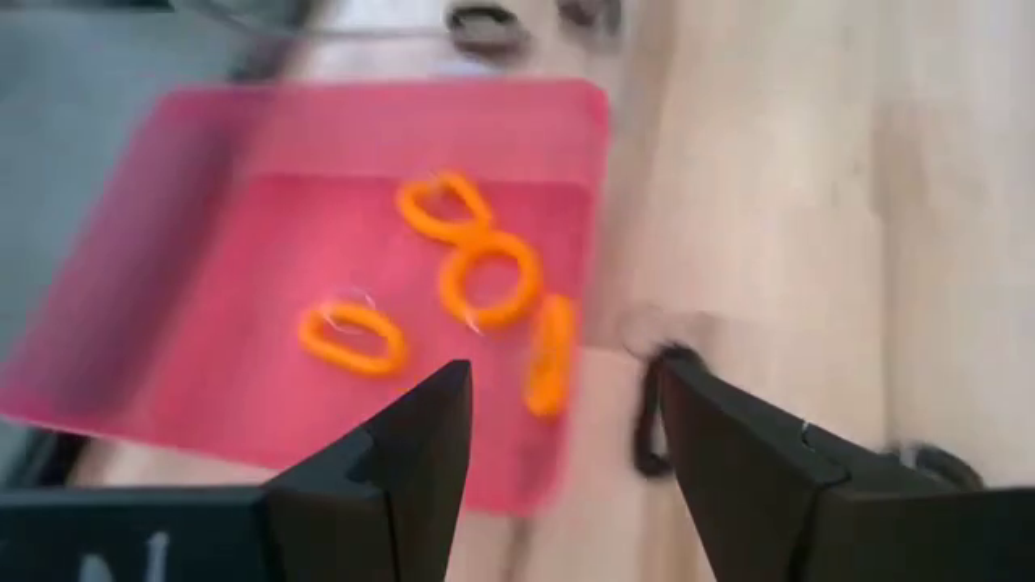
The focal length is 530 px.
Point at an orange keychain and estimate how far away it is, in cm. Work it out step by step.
Pixel: (353, 314)
Edges: (343, 365), (367, 305)
Size in the image = sqrt((367 - 343)^2 + (365 - 305)^2) = 65 px
Real size: about 3.3 cm
Depth = focal length * real size / size in the image = 530 * 3.3 / 65 = 26.9 cm
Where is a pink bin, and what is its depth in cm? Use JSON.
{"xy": [246, 225], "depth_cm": 32.0}
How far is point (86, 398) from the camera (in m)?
0.254
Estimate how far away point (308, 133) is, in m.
0.302
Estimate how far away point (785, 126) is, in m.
0.286
